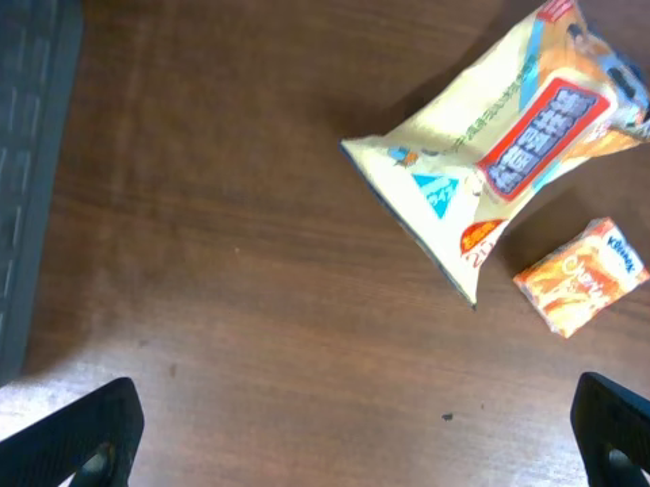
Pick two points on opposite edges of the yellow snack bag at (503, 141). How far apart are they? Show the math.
Actual size ≈ 18.2 cm
Edge pixels: (404, 226), (612, 50)
Apparent size = √((612 - 404)² + (226 - 50)²) = 272 px
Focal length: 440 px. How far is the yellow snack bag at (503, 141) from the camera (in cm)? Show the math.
Depth = focal length × actual size / apparent size = 440 × 18.2 / 272 = 29.4 cm
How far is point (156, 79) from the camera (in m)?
0.329
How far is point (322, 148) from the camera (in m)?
0.329
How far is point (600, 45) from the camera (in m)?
0.288
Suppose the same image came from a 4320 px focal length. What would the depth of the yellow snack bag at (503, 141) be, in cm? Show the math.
Depth = focal length × actual size / apparent size = 4320 × 18.2 / 272 = 289.1 cm
